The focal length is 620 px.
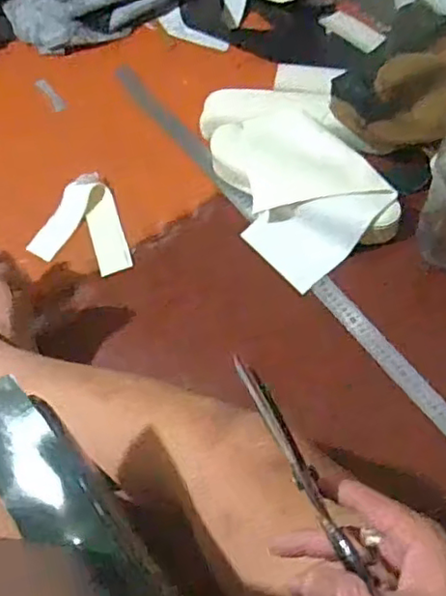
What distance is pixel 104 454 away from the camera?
605 millimetres

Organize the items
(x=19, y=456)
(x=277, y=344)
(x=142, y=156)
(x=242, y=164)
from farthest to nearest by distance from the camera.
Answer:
(x=142, y=156)
(x=242, y=164)
(x=277, y=344)
(x=19, y=456)

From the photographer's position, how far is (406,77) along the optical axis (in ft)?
2.784

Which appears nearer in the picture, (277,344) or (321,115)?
(277,344)

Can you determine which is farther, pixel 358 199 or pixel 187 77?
pixel 187 77

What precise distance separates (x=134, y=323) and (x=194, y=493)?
1.298 feet

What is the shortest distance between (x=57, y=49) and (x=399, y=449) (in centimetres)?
86.4

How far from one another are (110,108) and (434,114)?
515mm

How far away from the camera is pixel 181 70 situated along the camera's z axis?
1.087 metres

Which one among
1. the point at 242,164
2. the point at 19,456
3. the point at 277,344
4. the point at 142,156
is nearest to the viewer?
the point at 19,456

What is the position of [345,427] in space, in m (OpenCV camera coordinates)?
(0.156, 0.166, 0.773)

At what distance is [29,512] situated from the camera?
1.356 feet

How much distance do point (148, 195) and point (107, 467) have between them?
491mm

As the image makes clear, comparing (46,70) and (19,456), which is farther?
(46,70)

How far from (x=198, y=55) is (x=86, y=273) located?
43.9 centimetres

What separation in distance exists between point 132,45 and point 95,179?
0.299 metres

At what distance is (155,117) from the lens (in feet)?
3.416

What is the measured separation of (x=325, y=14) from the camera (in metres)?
1.077

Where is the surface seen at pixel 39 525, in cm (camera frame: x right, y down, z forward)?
(-12.3, 15.3, 41.4)

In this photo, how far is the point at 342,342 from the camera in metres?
0.795

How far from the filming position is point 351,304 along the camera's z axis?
33.54 inches

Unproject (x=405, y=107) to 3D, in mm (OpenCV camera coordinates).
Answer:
(251, -258, 860)

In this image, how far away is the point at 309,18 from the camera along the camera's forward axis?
107.3cm
